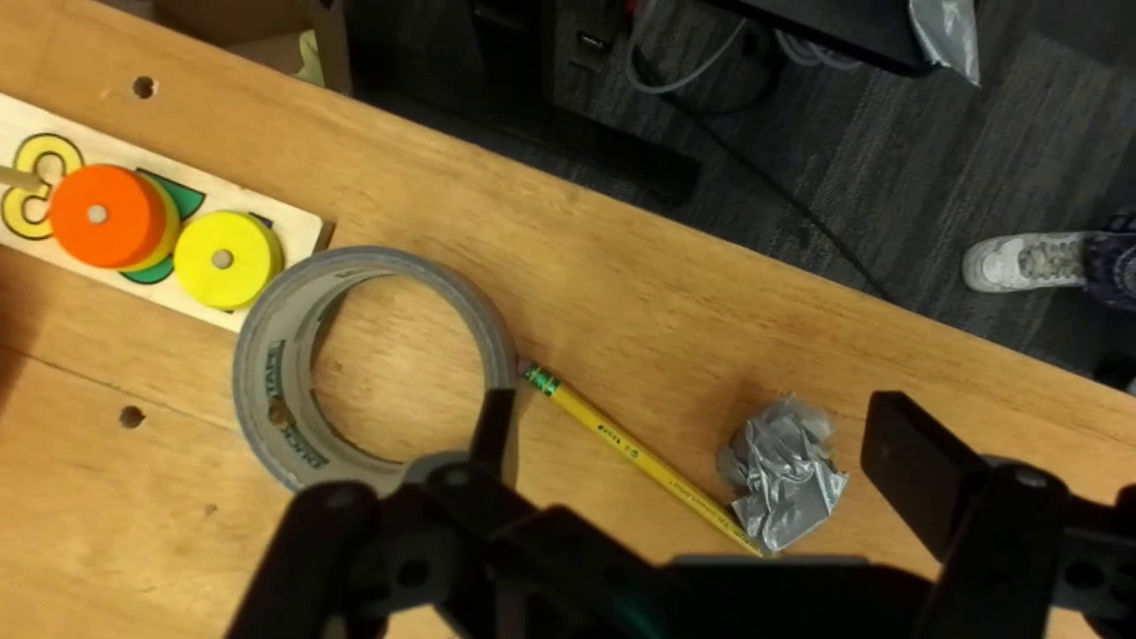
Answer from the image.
If this shot were displayed mirrored, like a selfie preview, is the grey tape roll on the left or right of the white shoe? Answer: Right.
If I poke the left side of the white shoe, as seen in the image, does it move closer to the grey tape roll? Answer: No.
